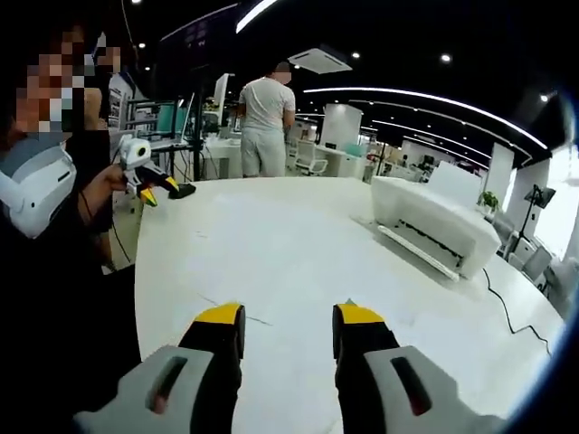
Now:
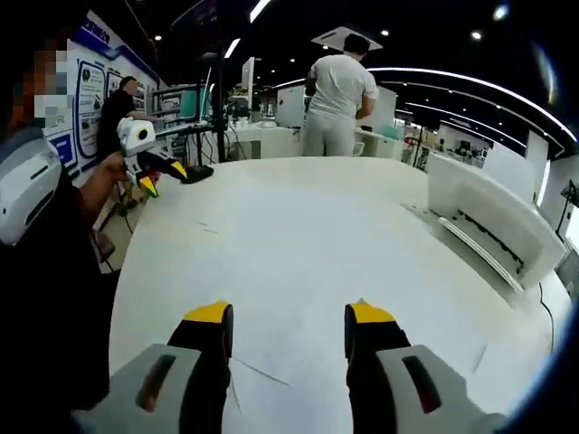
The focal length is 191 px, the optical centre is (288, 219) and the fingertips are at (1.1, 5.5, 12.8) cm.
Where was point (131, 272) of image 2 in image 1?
[144, 274]
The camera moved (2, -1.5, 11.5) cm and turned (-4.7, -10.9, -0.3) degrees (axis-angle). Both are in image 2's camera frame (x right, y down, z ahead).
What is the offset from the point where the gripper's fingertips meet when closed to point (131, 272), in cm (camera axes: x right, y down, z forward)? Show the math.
Same point in image 1: (144, 274)
Lens distortion: too large to triangulate
Estimated depth ≈ 18.3 cm
Right of the camera ≈ -21.1 cm
Down from the camera ≈ 7.1 cm
Offset = (right, down, depth) − fingertips = (-21.1, 7.1, 18.3) − (1.1, 5.5, 12.8) = (-22.2, 1.6, 5.5) cm
Would the fingertips close on that exact spot? no
